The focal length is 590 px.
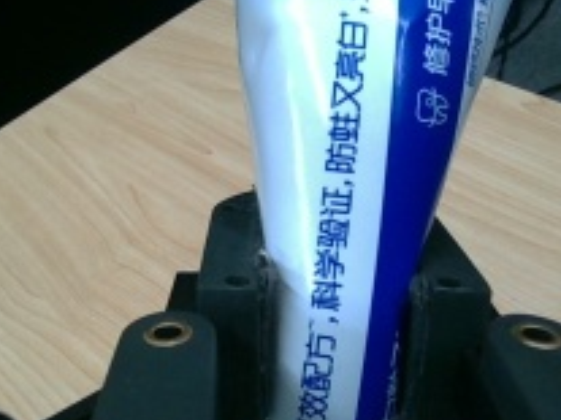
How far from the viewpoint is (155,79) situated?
1.621 feet

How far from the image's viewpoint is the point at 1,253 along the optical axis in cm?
38.7

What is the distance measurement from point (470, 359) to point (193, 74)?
17.60 inches

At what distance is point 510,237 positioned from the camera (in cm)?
33.8

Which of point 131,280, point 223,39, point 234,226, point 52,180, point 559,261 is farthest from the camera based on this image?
point 223,39

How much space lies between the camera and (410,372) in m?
0.08

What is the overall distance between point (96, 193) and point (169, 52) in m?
0.17

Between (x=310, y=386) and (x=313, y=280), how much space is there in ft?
0.05

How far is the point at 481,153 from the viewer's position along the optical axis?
385mm

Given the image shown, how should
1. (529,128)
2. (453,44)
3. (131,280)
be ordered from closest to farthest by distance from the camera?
(453,44) < (131,280) < (529,128)

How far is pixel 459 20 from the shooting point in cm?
7.1

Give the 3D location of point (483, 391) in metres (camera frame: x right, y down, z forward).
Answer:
(0.025, 0.022, 0.072)

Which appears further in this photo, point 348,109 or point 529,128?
point 529,128

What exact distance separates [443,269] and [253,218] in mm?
31

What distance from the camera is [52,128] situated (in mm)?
471

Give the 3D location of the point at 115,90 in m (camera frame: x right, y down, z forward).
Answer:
(-0.138, -0.100, 0.493)

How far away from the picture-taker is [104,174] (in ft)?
1.39

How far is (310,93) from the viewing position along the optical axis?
75 mm

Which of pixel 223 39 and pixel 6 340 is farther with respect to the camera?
pixel 223 39

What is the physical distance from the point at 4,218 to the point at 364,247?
15.32 inches

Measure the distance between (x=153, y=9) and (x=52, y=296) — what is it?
64.4 cm

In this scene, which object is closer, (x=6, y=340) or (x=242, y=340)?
(x=242, y=340)

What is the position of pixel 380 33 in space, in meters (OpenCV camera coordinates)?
(0.012, -0.021, 0.072)
